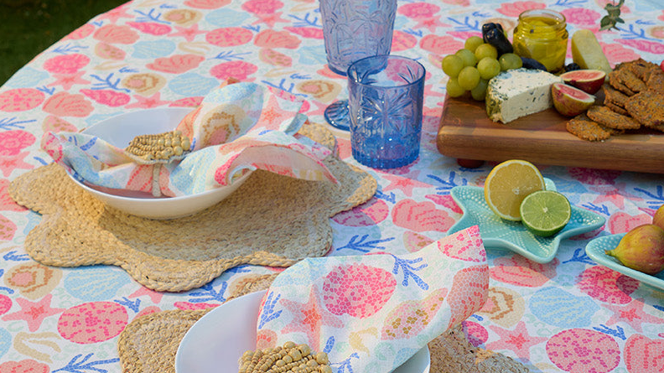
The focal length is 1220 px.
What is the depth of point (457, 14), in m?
1.58
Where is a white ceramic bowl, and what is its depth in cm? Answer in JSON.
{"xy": [240, 337], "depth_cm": 99.3}
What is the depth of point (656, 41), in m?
1.49
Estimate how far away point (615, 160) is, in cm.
124.0
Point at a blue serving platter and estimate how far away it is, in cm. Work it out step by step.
Position in the image: (516, 230)
Edges: (462, 214), (599, 228)
Apparent size = √((599 - 462)² + (228 - 214)²) = 138 px
Actual size ≈ 13.2 cm
Distance = focal length · actual size / apparent size = 1220 · 13.2 / 138 = 116.7 cm
